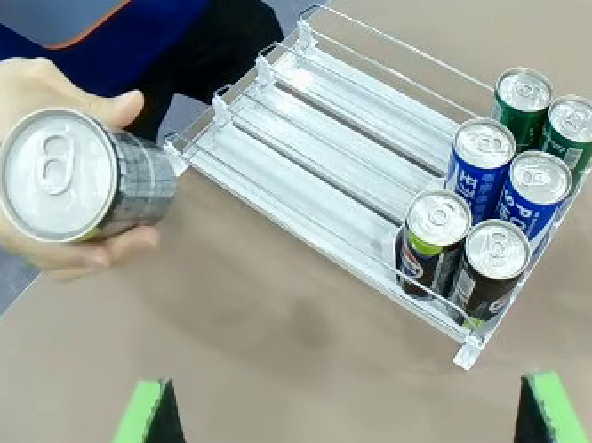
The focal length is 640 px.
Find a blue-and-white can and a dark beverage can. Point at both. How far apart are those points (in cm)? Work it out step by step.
Blue-and-white can: at (539, 180), depth ~ 49.2 cm
Dark beverage can: at (429, 242), depth ~ 48.5 cm
Gap across the image ~ 10.1 cm
Depth gap = 49.2 - 48.5 = 0.7 cm
Total distance = sqrt(gap across the image**2 + depth gap**2) = sqrt(10.1**2 + 0.7**2) = 10.1 cm
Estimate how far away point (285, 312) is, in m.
0.588
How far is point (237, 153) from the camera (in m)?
0.678
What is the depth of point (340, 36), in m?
0.774
